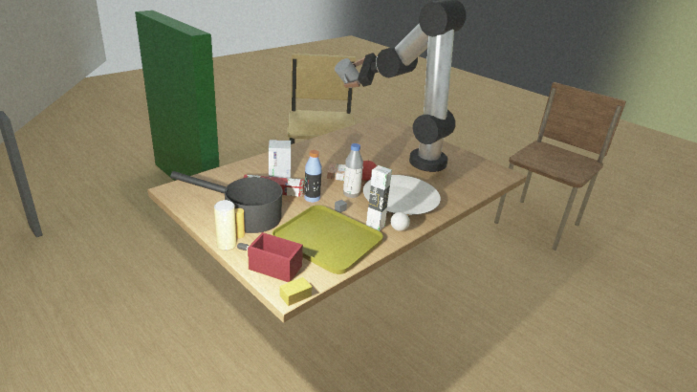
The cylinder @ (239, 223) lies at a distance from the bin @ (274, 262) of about 0.7 feet.
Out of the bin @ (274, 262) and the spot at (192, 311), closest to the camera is the bin @ (274, 262).
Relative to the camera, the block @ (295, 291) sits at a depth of 3.9 feet.
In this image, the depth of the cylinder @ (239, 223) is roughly 4.6 feet.
